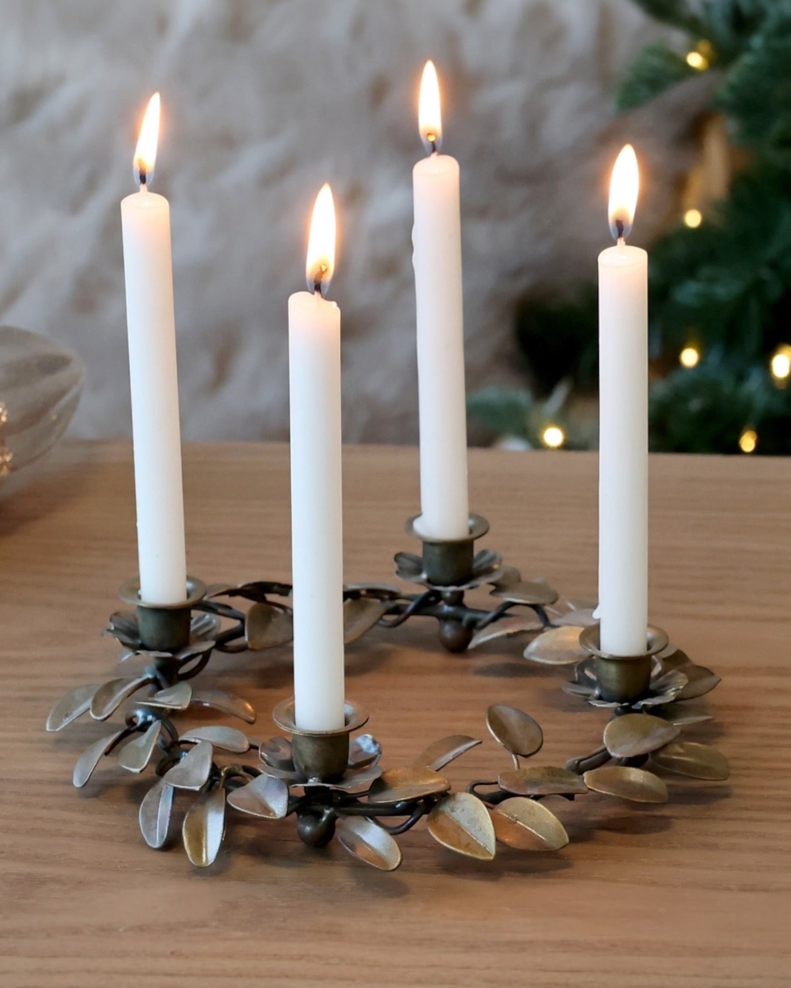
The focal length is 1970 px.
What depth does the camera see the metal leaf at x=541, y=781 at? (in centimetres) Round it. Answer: Approximately 62 centimetres
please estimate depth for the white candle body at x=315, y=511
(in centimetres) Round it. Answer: Approximately 59 centimetres
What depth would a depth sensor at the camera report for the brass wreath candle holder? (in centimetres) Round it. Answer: Approximately 61 centimetres
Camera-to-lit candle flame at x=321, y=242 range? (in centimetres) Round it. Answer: Approximately 59 centimetres
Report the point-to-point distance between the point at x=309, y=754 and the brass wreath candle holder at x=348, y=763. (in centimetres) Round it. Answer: Approximately 2 centimetres
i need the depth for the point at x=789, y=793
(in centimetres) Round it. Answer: Approximately 65 centimetres
